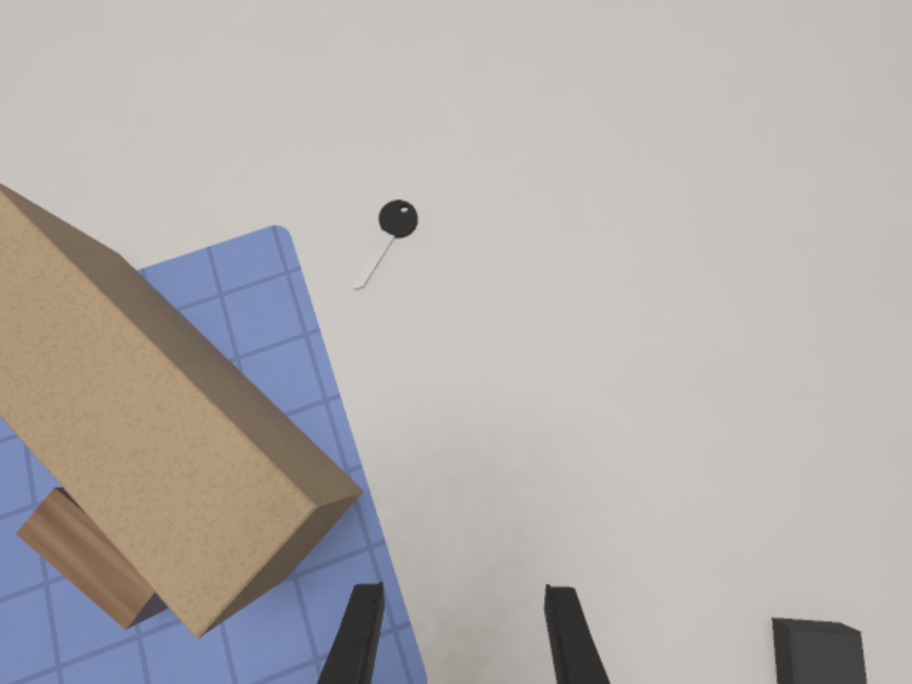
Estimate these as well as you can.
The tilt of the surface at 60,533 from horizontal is 0°.
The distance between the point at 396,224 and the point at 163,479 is 5.9 inches.
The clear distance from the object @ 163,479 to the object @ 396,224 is 2.5 inches.
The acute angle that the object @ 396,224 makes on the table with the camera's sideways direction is 52°.
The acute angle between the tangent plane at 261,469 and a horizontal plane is 1°.
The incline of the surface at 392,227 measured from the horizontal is 2°.
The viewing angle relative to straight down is 14°.
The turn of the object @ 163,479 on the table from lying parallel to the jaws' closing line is 41°.
